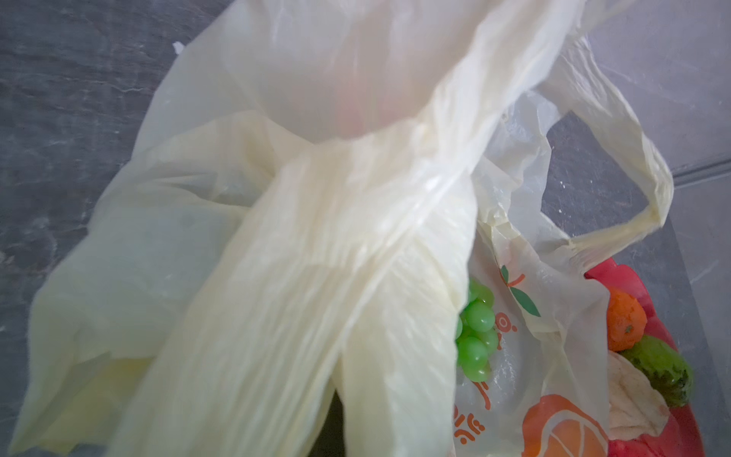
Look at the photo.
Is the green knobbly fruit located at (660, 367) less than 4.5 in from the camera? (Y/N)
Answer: N
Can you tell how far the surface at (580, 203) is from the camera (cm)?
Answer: about 40.9 cm
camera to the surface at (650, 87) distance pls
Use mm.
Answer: about 511 mm
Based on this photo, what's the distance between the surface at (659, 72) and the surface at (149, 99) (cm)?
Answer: about 80.3 cm
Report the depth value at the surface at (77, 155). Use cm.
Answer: about 14.2 cm
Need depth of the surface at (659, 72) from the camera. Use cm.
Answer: about 49.1 cm
